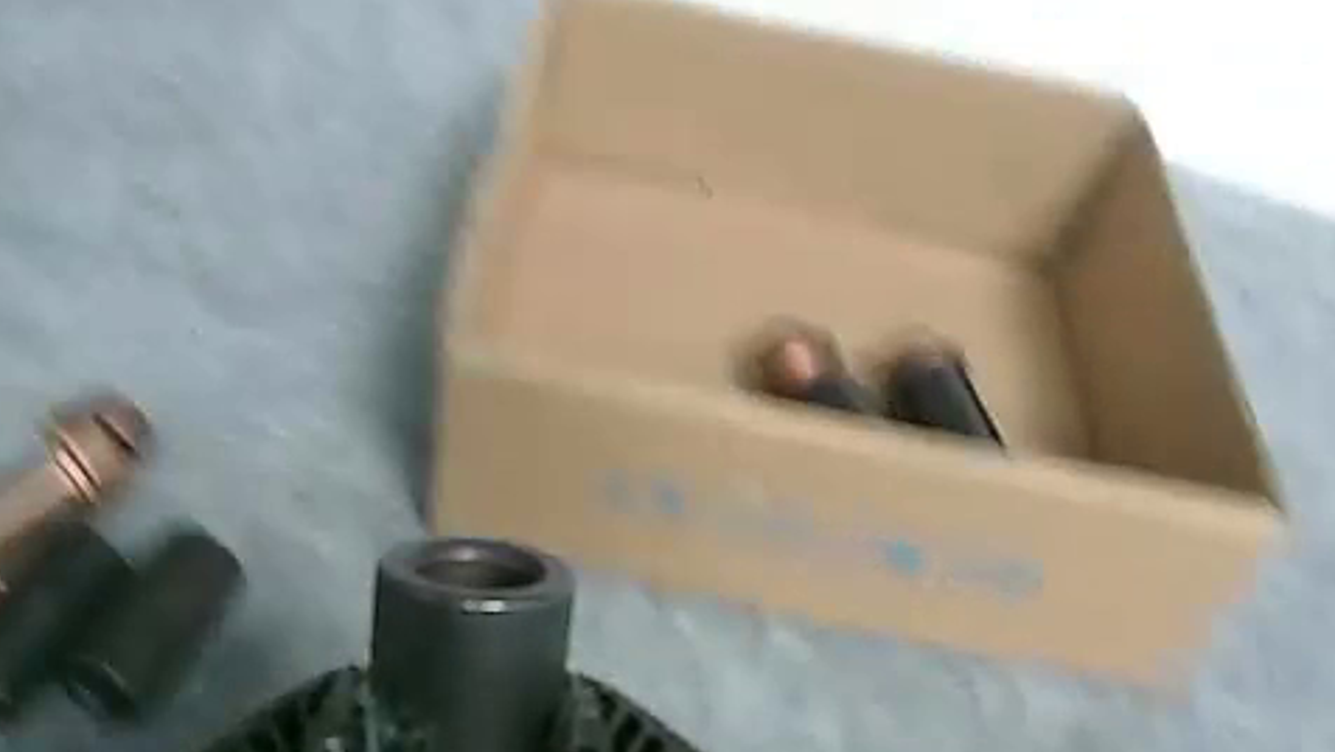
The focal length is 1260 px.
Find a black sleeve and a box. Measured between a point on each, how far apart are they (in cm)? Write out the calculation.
Black sleeve: pixel (472, 641), depth ≈ 11.7 cm
Box: pixel (859, 537), depth ≈ 23.4 cm
Difference in the image plane ≈ 6.7 cm
Depth difference = 23.4 − 11.7 = 11.7 cm
Straight-line distance = √(difference in the image plane² + depth difference²) = √(6.7² + 11.7²) = 13.5 cm
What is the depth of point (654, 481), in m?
0.232
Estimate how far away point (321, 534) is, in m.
0.252
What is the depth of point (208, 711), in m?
0.221
